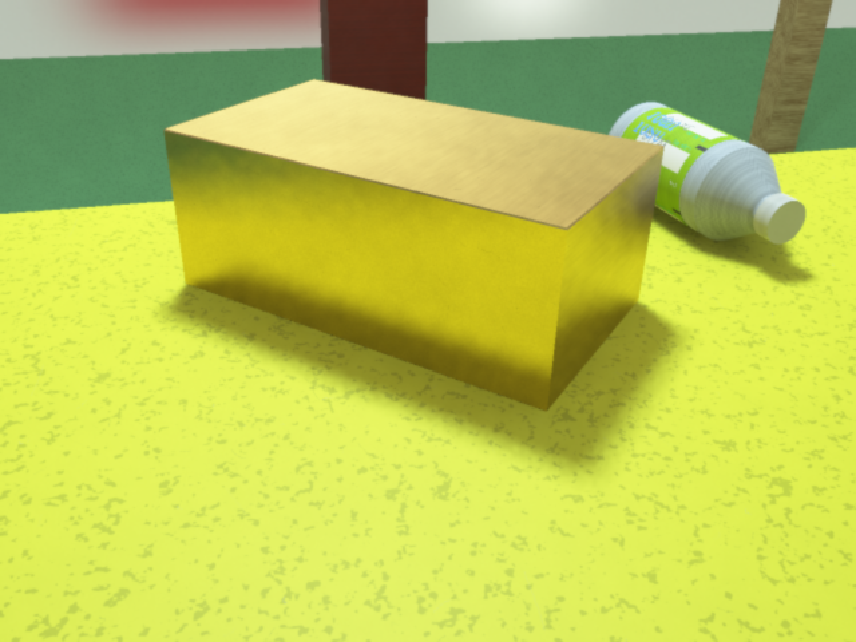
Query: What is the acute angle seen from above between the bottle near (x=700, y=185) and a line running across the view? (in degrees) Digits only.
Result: 68
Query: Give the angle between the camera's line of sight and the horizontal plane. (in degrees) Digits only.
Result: 30
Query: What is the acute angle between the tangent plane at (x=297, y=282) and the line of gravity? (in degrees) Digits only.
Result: 0
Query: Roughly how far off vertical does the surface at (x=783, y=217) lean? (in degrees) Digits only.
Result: 0
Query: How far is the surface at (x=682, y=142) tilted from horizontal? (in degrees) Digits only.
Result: 36
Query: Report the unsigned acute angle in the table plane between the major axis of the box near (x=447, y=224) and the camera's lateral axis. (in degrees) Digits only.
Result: 31
